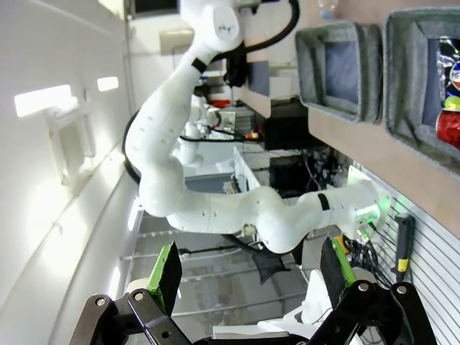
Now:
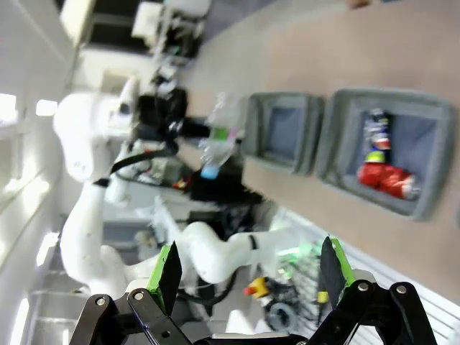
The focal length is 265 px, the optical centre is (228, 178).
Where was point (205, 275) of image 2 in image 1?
[269, 244]
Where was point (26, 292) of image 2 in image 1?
[118, 259]
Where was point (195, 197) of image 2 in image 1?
[268, 147]
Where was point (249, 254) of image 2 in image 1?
[319, 216]
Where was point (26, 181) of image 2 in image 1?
[103, 156]
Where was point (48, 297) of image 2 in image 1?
[140, 260]
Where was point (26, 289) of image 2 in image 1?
[117, 256]
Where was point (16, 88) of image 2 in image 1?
[69, 76]
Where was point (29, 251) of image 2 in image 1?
[116, 221]
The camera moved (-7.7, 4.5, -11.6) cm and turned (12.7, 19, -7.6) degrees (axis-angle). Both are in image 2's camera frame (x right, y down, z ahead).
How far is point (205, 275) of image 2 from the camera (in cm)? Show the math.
Same point in image 1: (269, 244)
Lens distortion: too large to triangulate
Depth by eye: about 74.4 cm
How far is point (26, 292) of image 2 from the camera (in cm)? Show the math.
Same point in image 1: (118, 259)
Lens distortion: too large to triangulate
Depth by eye: about 245.4 cm
